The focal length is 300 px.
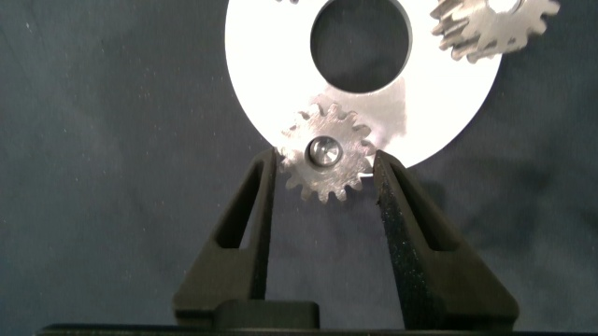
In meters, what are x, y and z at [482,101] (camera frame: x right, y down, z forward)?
(0.091, -0.033, 0.149)

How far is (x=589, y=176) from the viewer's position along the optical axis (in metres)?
0.164

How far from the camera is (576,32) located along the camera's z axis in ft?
0.490

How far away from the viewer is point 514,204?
0.170 meters

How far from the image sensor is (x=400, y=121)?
15.5cm

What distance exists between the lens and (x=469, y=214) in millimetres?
173

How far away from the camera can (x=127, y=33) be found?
0.162 meters

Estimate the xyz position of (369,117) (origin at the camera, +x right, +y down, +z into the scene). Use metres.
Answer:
(0.036, -0.026, 0.155)

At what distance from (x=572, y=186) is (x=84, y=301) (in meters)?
0.308

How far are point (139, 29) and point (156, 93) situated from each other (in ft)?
0.113

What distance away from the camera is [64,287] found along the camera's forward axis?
0.201 metres

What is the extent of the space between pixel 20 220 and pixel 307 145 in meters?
0.200

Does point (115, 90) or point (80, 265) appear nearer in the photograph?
point (115, 90)

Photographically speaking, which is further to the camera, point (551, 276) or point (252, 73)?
point (551, 276)

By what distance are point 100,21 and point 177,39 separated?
0.144 ft

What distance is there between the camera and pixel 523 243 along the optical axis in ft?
0.572

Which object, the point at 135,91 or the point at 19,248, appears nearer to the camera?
the point at 135,91

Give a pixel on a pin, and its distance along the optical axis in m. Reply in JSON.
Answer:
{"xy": [325, 148], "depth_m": 0.125}
